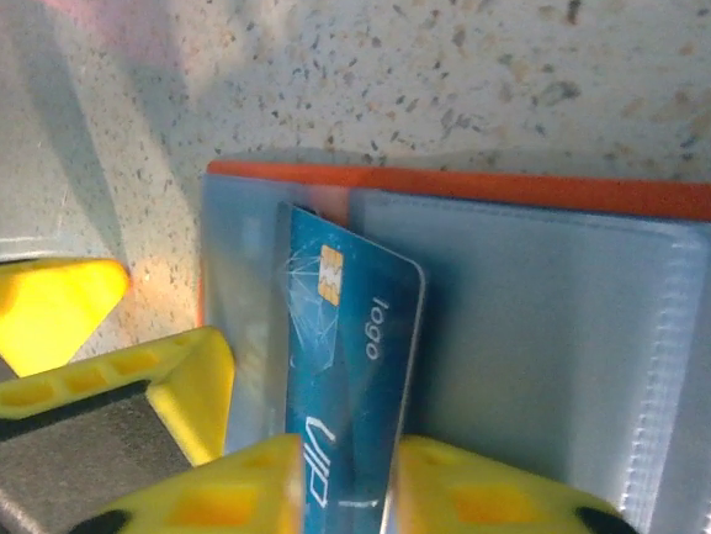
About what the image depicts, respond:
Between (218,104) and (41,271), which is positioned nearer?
(218,104)

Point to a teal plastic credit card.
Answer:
(346, 350)

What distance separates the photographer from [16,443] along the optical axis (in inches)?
3.39

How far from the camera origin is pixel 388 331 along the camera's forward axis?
0.09 m

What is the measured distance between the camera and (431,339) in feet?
0.30

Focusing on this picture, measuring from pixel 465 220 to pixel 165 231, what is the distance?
0.13 m

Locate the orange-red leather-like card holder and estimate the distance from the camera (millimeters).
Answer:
(500, 193), 86 millimeters

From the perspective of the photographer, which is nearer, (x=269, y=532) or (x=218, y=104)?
(x=269, y=532)

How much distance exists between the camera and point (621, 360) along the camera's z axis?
0.227ft

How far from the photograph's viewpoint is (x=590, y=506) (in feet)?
0.21

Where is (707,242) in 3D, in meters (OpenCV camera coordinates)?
(0.046, -0.003, 0.064)

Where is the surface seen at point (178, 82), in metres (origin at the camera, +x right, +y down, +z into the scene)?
(-0.061, -0.063, 0.165)

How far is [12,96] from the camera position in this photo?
1.094ft

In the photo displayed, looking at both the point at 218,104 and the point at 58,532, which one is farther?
the point at 218,104

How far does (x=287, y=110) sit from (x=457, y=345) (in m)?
0.08

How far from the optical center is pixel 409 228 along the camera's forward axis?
0.09 m

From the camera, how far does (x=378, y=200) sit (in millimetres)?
100

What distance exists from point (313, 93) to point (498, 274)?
0.07 meters

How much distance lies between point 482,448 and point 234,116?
0.11 m
